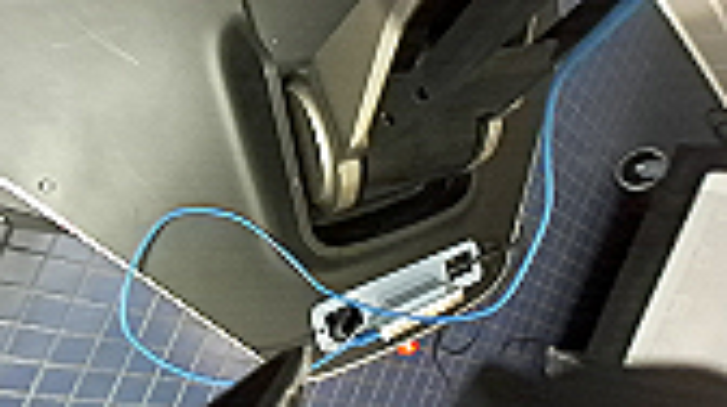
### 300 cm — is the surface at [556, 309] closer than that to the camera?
yes

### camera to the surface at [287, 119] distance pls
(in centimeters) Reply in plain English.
The surface at [287, 119] appears at a camera distance of 32.2 cm.

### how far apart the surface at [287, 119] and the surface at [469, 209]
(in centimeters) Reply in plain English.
From the surface at [287, 119] to the surface at [469, 209] it is 25.1 cm.

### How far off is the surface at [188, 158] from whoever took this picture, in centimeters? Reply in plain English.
From the viewpoint of this photo, the surface at [188, 158] is 32.7 cm away.

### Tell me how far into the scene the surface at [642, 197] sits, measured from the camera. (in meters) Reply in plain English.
The surface at [642, 197] has a depth from the camera of 1.299 m.

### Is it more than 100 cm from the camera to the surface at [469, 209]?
no

